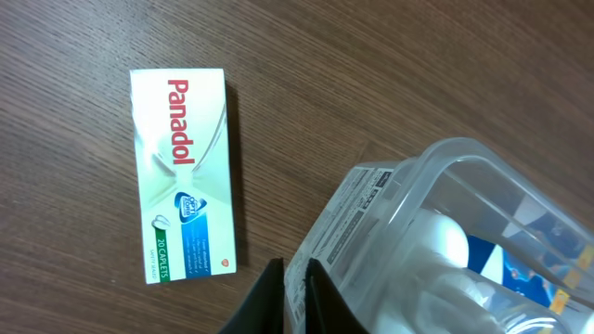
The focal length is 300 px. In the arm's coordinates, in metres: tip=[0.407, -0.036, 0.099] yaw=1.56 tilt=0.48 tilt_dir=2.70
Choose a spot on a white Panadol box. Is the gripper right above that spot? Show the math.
White Panadol box: at (178, 96)
Where the gripper would land: (261, 213)
Gap right in the image ≈ -0.049 m
Gap up in the image ≈ 0.071 m
Image right, in the arm's axes = (cos(yaw), sin(yaw)) = (cos(1.56), sin(1.56)) = (0.011, 1.000)
Image up, in the arm's axes = (-sin(yaw), cos(yaw)) = (-1.000, 0.011)
Move = gap right * image right + gap up * image up = -0.049 * (0.011, 1.000) + 0.071 * (-1.000, 0.011) = (-0.072, -0.048) m
New position = tip + move = (0.407, -0.036) + (-0.072, -0.048) = (0.335, -0.084) m
Length of the move = sqrt((-0.072)^2 + (-0.048)^2) = 0.087 m
Lined up (within 0.02 m)? 0.087 >= 0.02, so no
